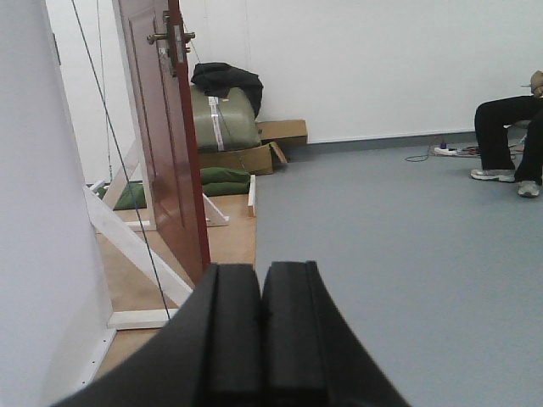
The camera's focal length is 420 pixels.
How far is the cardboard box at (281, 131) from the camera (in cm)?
376.4
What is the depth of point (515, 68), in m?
3.766
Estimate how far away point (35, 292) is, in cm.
111.0
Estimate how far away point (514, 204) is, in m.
2.541
